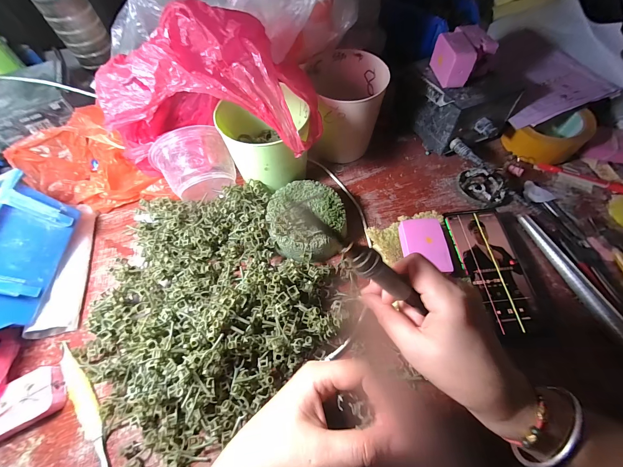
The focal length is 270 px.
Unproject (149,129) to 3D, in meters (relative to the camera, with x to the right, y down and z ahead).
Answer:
(-0.213, -0.137, 0.353)

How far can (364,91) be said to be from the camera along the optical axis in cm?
41.8

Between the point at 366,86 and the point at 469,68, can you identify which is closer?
the point at 469,68

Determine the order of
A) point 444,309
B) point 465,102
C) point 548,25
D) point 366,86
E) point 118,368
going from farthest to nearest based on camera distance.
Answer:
point 548,25 → point 366,86 → point 465,102 → point 118,368 → point 444,309

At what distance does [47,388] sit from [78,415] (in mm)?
45

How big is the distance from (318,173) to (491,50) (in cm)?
28.6

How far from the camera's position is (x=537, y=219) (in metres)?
0.371

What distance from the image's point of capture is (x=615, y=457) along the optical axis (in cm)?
20.2

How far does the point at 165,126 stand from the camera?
14.53 inches

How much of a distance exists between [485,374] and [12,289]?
0.440 metres

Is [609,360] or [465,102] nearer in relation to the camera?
[609,360]

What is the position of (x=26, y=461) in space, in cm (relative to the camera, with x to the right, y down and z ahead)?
(-27.8, 22.3, 26.3)

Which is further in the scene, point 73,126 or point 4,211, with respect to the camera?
point 73,126

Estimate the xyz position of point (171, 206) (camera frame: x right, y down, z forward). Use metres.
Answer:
(-0.190, -0.037, 0.366)

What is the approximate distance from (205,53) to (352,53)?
9.06 inches

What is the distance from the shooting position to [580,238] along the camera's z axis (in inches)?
14.40

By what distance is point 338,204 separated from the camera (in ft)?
1.172

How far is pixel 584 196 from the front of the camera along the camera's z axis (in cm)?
39.9

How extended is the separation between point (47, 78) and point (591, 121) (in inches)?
32.92

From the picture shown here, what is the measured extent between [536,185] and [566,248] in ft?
0.351

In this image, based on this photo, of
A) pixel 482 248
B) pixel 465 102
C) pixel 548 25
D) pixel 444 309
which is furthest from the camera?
pixel 548 25

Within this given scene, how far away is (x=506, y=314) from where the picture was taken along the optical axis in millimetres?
307

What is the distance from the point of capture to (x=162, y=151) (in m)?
0.345
